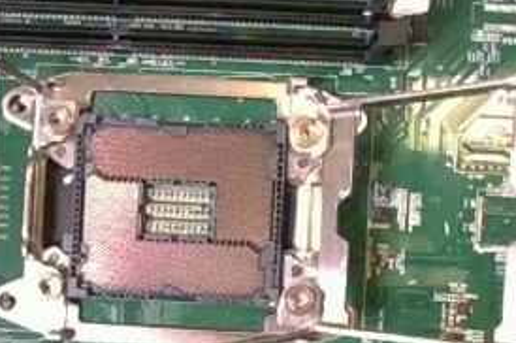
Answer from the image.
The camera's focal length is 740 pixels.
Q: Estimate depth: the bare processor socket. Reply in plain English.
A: Around 8.3 inches.
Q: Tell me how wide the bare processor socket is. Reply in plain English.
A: I'd put it at 2.3 inches.
